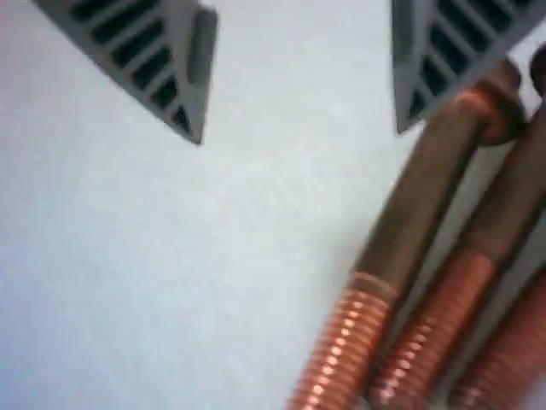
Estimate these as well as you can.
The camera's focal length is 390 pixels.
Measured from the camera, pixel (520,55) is 13.1 centimetres away.
